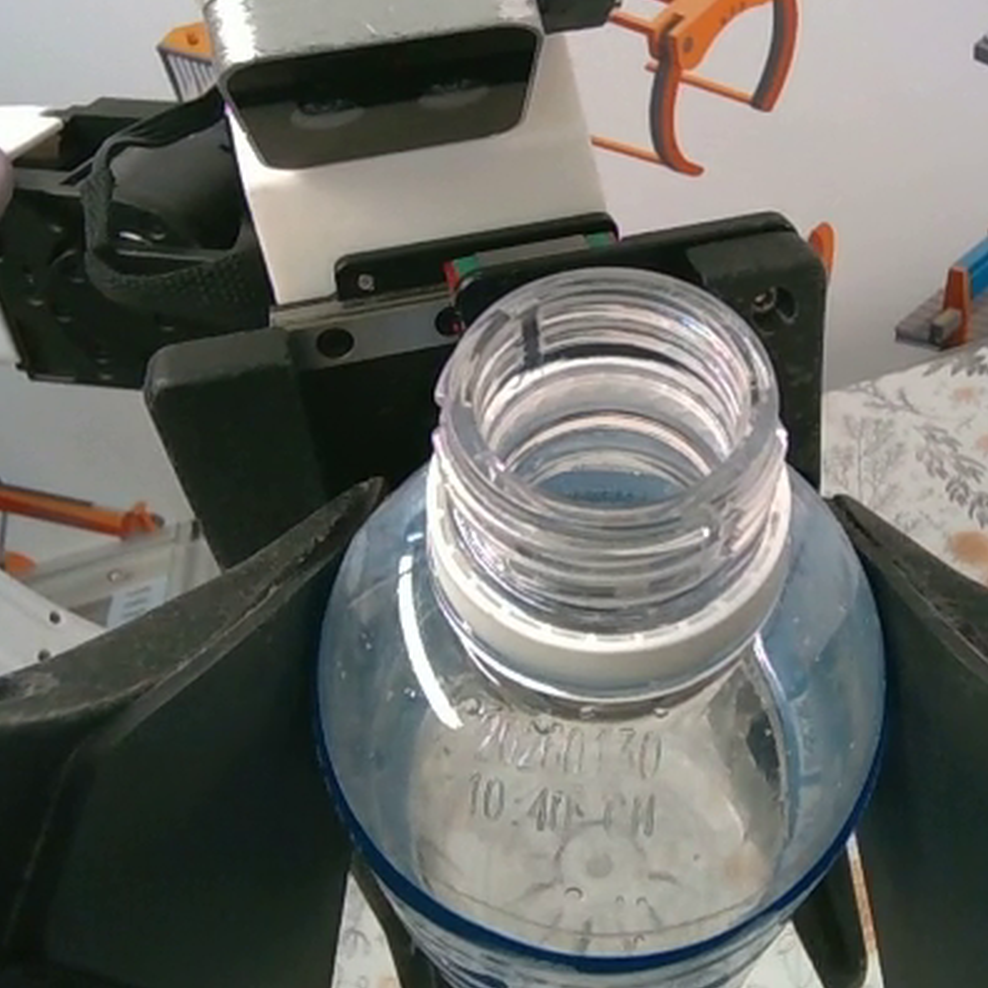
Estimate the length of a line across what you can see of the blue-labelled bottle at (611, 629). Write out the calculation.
Physical size: about 6.1 cm
Edge pixels: (325, 629), (879, 629)
Size in the image = 879 - 325 = 554 px
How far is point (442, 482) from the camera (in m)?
0.093
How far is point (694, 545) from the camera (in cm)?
8.6
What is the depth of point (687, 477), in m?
0.102
